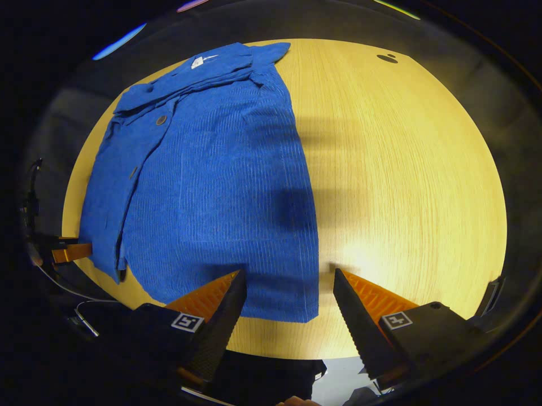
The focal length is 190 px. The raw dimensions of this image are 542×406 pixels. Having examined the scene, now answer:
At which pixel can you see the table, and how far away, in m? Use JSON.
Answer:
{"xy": [409, 169], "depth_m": 0.155}

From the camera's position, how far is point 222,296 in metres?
0.103

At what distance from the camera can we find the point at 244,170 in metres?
0.176

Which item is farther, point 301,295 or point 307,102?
point 307,102

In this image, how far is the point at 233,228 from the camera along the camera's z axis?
161 millimetres

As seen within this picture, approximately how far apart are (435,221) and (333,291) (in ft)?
0.457

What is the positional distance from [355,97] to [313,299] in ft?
0.943

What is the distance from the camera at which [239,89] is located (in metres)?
0.223

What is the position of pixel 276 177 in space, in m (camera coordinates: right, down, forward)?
(0.005, -0.027, 0.168)

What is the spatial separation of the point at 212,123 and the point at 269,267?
0.203m

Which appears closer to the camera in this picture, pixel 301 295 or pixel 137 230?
pixel 301 295

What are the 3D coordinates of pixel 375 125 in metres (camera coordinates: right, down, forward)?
(0.126, -0.110, 0.177)

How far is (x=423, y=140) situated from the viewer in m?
0.161

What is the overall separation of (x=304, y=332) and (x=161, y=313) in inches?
5.41

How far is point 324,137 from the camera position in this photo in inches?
7.14

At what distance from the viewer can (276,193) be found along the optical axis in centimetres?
16.4

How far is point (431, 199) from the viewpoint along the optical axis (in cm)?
14.2

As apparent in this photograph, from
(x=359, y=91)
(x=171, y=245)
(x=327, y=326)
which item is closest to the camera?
(x=327, y=326)
